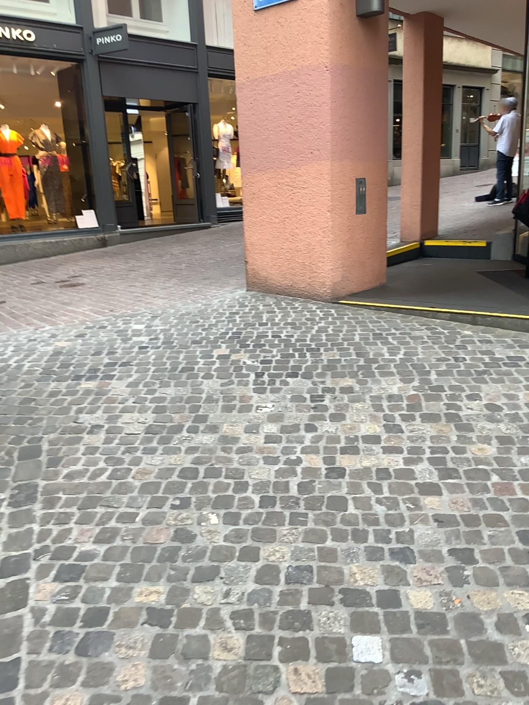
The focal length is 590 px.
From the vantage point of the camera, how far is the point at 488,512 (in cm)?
227

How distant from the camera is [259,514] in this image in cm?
236

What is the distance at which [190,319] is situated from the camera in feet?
16.1

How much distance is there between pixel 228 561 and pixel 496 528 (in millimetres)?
999

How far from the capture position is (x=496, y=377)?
342cm

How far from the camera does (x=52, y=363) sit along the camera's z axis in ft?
13.4

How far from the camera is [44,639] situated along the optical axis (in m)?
1.86

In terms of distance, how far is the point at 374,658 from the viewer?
170 centimetres

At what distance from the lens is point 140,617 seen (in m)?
1.90

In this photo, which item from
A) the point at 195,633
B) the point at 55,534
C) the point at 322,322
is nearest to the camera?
the point at 195,633

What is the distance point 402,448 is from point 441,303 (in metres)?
2.33

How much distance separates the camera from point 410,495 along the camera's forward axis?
242 cm

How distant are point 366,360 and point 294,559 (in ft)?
6.22

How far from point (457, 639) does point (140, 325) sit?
3.61m

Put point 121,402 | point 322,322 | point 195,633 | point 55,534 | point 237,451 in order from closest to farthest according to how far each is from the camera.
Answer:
point 195,633
point 55,534
point 237,451
point 121,402
point 322,322

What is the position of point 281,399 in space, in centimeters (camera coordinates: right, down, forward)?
(10, 31, 333)

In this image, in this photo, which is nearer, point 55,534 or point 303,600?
point 303,600

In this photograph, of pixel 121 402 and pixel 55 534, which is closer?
pixel 55 534

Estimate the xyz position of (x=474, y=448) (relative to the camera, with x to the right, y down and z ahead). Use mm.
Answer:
(978, 484, 2730)

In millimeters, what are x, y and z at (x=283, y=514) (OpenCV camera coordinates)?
(82, 682, 2352)

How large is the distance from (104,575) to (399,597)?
40.2 inches

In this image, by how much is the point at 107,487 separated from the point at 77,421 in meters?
0.72

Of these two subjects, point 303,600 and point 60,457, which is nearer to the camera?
point 303,600
